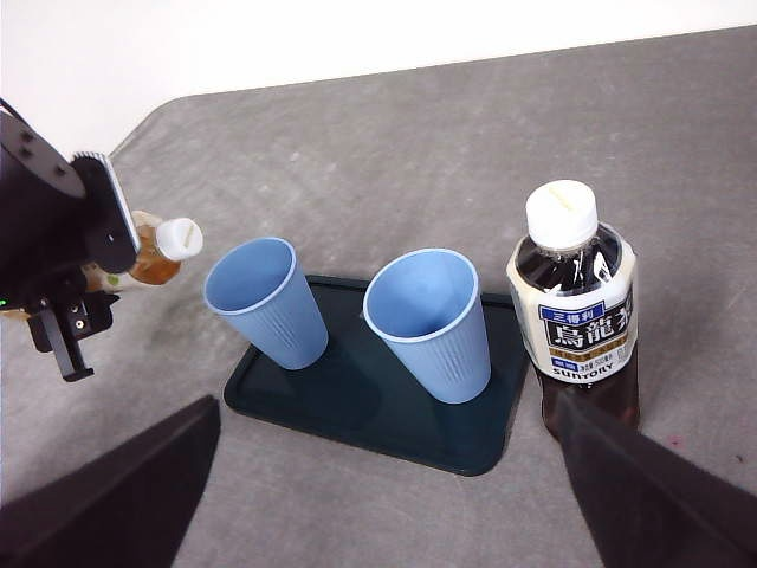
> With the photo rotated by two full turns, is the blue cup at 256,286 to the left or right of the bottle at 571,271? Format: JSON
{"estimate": "left"}
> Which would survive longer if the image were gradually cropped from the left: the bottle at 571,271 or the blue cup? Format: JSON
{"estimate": "the bottle"}
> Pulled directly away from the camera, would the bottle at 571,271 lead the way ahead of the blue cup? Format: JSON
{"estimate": "no"}
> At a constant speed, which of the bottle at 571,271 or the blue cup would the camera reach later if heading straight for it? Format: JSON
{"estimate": "the blue cup"}
